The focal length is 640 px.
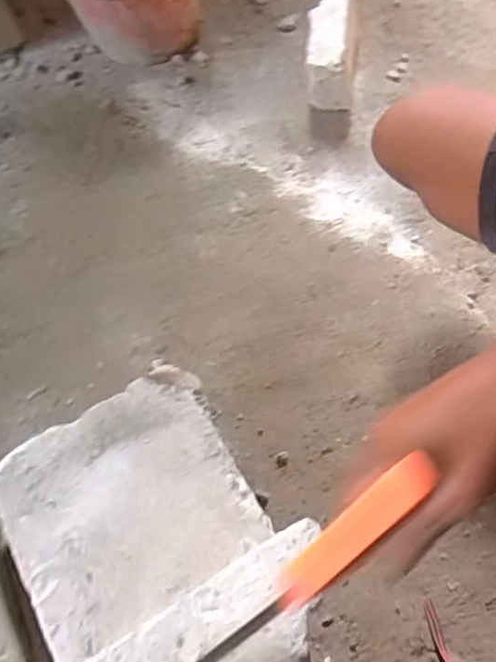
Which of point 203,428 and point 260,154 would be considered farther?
point 260,154

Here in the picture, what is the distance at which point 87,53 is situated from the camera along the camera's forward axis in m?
1.031

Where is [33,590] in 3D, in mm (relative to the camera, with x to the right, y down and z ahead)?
(-177, 218, 579)

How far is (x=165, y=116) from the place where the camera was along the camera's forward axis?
3.078 ft

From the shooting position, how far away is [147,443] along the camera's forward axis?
0.621 metres

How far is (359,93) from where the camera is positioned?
923mm

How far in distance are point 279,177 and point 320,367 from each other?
0.950 ft

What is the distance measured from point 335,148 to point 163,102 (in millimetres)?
273

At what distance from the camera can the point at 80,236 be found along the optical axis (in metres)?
0.865

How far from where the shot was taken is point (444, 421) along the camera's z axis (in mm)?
334

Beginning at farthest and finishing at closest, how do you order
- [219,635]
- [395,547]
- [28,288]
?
[28,288], [219,635], [395,547]

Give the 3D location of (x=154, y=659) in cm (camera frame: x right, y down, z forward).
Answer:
(-6.2, 22.9, 47.0)

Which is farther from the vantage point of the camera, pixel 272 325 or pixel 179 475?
pixel 272 325

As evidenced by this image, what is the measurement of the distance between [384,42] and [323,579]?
2.850 feet

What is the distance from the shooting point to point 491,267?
2.467 ft

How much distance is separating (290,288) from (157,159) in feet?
0.947

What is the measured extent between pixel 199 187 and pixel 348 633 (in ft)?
1.882

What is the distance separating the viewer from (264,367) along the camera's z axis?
0.736 metres

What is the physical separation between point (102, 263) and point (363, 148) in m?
0.387

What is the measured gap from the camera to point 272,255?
81.1 centimetres

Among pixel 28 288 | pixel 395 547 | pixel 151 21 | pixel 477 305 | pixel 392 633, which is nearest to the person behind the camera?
pixel 395 547

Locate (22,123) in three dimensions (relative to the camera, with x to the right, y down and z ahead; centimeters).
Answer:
(-32.6, -31.1, 98.0)

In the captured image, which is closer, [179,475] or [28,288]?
[179,475]
